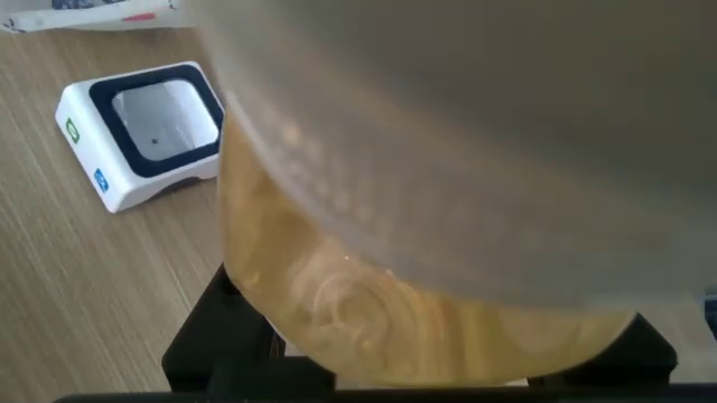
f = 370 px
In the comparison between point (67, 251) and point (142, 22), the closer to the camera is point (67, 251).
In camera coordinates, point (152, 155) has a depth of 29.1 cm.
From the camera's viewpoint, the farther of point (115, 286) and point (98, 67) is point (98, 67).
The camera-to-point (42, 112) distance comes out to 30.3 cm.
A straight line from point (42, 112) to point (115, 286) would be 15.9 cm long.
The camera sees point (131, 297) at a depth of 30.1 cm.
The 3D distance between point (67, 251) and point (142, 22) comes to 21.1 cm.
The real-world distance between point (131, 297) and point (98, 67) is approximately 21.8 cm.
